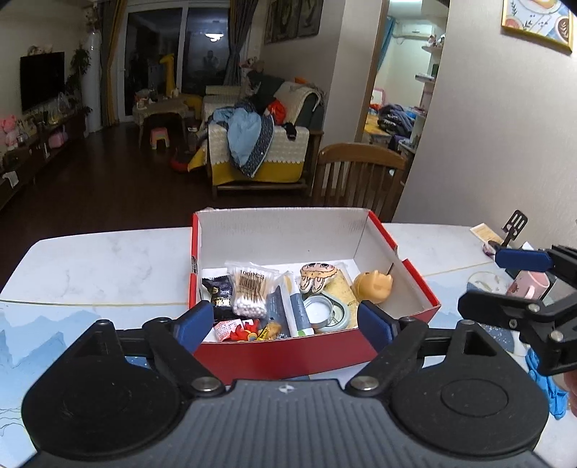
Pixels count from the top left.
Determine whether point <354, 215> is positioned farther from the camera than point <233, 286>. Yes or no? Yes.
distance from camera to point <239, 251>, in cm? Approximately 42.1cm.
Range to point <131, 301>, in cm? Approximately 35.0cm.
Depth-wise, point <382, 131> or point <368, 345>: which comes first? Point <368, 345>.
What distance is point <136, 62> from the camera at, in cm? Approximately 324.1cm.
